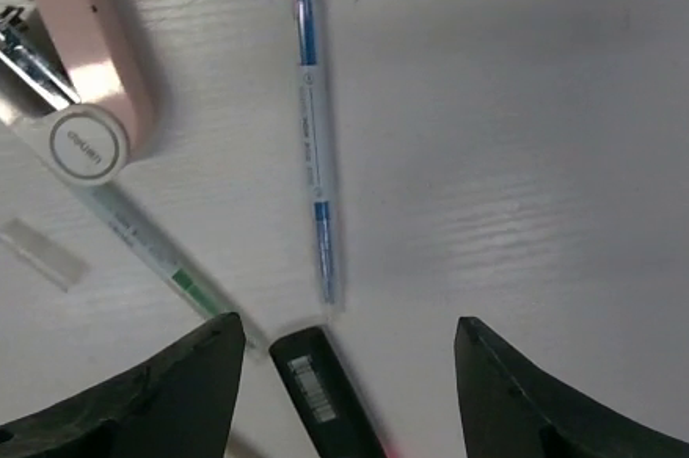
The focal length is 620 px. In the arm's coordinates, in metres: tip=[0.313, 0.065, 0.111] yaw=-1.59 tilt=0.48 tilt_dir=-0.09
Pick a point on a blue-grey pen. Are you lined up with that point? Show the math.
Blue-grey pen: pixel (316, 129)
Going straight down, the gripper lands at: (347, 209)
Offset right in the image ≈ -0.011 m
Offset up in the image ≈ 0.031 m
Image right, in the arm's axes = (cos(yaw), sin(yaw)) = (cos(-1.59), sin(-1.59)) = (-0.019, -1.000)
Image up, in the arm's axes = (-sin(yaw), cos(yaw)) = (1.000, -0.019)
Move = offset right × image right + offset up × image up = -0.011 × (-0.019, -1.000) + 0.031 × (1.000, -0.019) = (0.031, 0.010) m
Goal = tip + move = (0.313, 0.065) + (0.031, 0.010) = (0.344, 0.075) m
Distance to move = √(0.031² + 0.010²) = 0.033 m
Lined up (within 0.02 m)? 0.033 ≥ 0.02, so no
